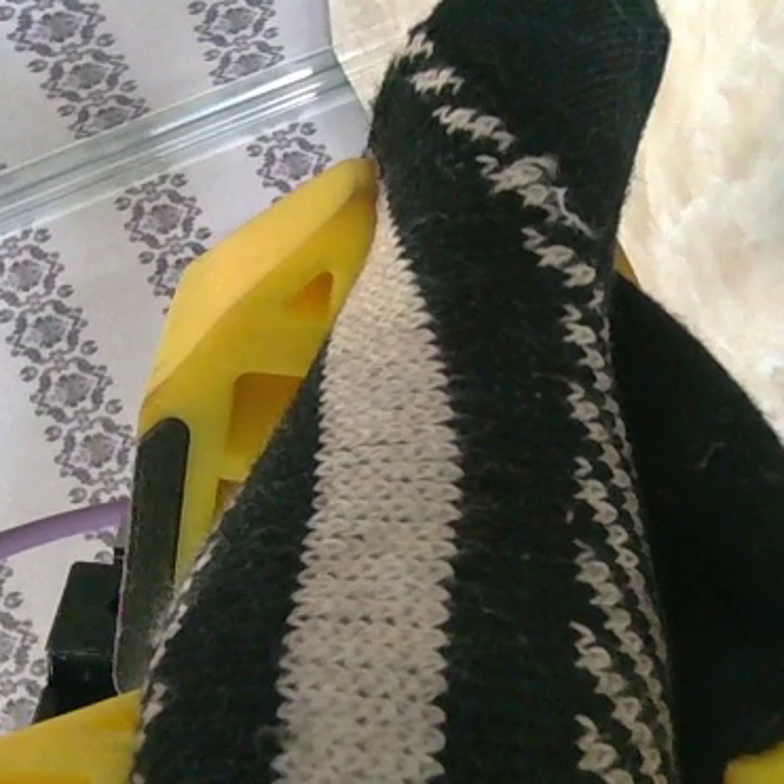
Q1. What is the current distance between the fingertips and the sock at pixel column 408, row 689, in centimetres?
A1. About 3.3 centimetres.

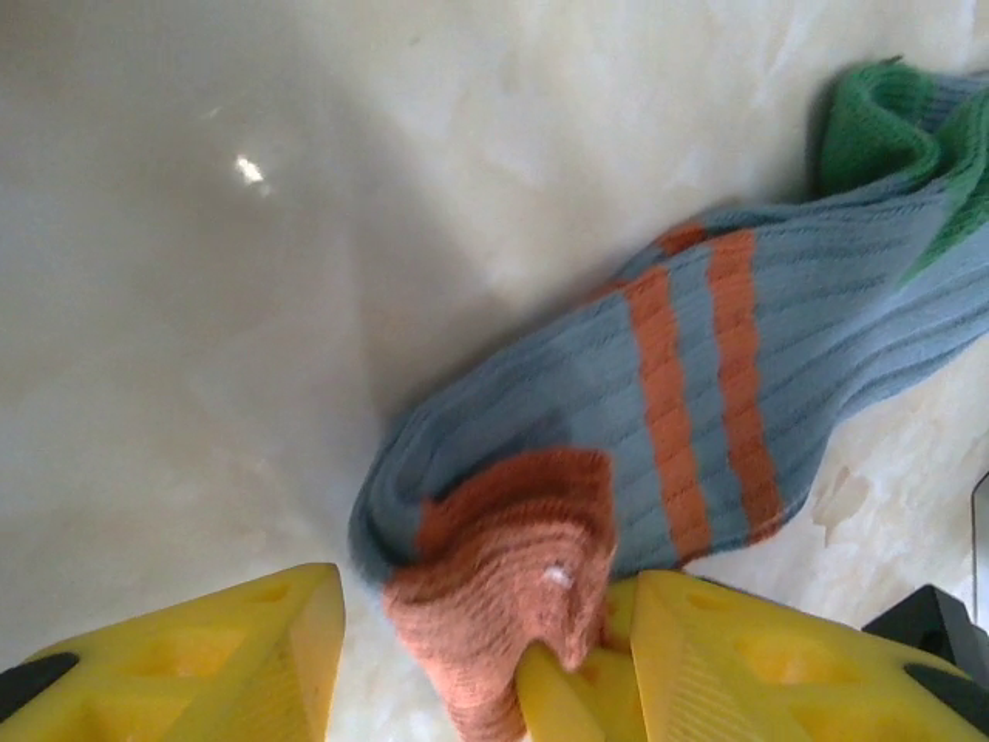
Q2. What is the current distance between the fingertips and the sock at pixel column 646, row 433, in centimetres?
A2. About 4.8 centimetres.

